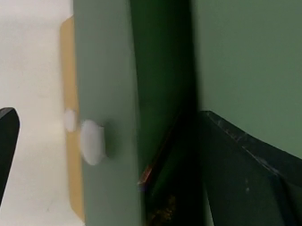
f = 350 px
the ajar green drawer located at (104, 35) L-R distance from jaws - 0.2 cm left
